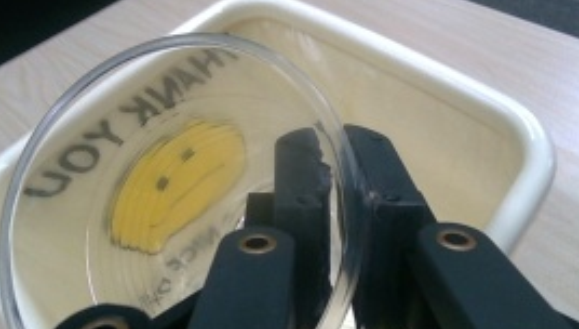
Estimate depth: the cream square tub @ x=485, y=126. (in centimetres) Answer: 16.5
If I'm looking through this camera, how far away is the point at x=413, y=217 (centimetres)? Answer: 8.1
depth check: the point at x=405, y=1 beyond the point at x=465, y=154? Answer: yes
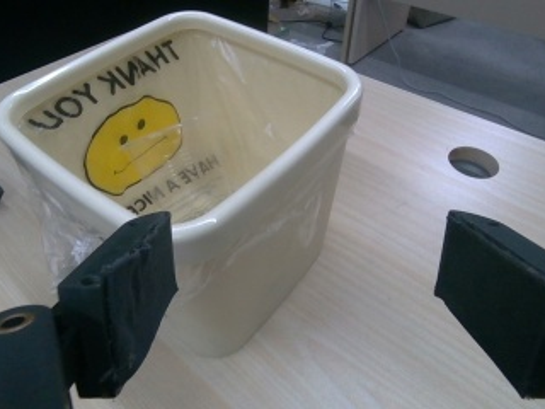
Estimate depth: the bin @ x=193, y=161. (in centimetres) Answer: 32.8
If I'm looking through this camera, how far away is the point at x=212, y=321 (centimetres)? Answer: 20.3
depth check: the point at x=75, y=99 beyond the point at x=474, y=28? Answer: no
